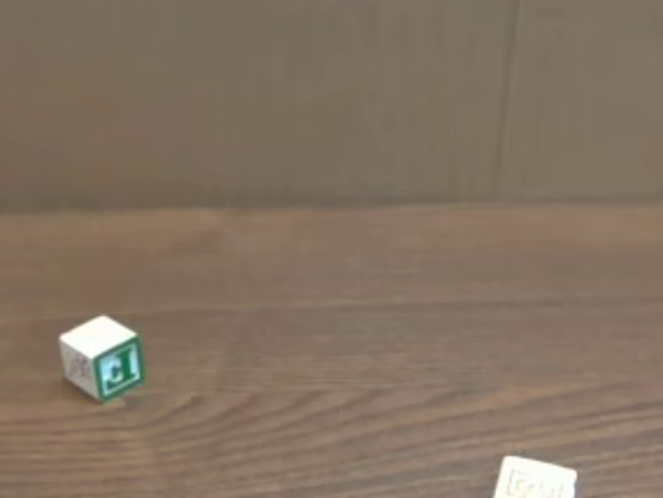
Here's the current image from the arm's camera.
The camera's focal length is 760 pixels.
I need the actual distance from pixel (322,10) to pixel (554,45), not the on-screen one. (Unit: inches) No need to be exact. Answer in a sentence.
They're about 7 inches apart.
Where in the image do you see a cardboard wall, and how far from the camera (in inches)?
(340,45), 23 inches
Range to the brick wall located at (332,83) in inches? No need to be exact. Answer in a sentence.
I don't see the brick wall anywhere in the frame.
